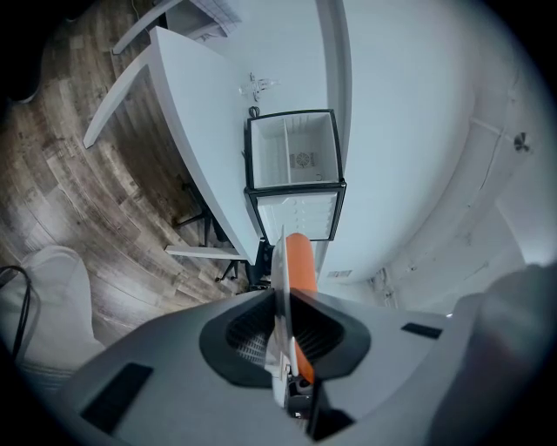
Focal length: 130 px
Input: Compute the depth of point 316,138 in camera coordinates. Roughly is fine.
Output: Maybe 30 inches.
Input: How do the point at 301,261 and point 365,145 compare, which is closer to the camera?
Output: It looks like the point at 301,261 is nearer.
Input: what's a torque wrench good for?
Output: it lets you tighten a bolt or nut to a set torque so it isn't too loose or too tight.
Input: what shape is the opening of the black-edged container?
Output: it's roughly rectangular.
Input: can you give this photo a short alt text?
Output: a wide fisheye view from a gripper in a room with a pale table and wood-look flooring.
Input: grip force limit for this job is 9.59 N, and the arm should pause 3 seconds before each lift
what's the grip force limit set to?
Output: the grip force limit is 9.59 N.
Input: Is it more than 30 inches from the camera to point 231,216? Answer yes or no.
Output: no
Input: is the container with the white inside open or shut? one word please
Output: open
